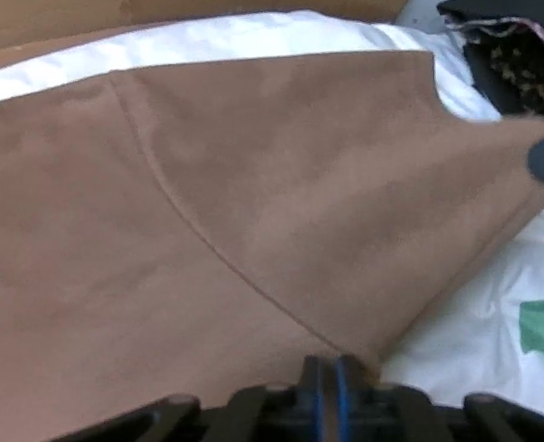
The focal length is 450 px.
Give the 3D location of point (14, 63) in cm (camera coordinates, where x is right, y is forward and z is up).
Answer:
(-19.0, 26.9, 11.5)

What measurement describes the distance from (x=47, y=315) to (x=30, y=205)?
66mm

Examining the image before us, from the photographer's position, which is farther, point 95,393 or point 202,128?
point 202,128

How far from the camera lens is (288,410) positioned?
92 mm

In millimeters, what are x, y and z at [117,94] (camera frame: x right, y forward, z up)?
(-100, 265, 81)

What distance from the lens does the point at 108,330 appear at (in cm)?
19.0

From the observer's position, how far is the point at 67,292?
0.633ft

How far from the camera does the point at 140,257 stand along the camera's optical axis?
0.710ft

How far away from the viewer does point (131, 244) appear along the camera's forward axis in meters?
0.220

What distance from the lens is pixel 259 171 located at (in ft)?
0.858

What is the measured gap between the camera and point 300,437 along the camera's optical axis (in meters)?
0.085

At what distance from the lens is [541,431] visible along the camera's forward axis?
6.4 centimetres

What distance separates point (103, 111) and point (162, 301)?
13.9cm

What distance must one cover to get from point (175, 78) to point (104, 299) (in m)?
0.140

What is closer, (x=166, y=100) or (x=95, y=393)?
(x=95, y=393)

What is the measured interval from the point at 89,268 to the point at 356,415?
0.160 m

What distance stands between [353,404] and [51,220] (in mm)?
187

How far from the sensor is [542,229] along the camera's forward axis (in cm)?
28.1

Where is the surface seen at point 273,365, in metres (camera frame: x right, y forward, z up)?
(0.000, 0.199, -0.067)
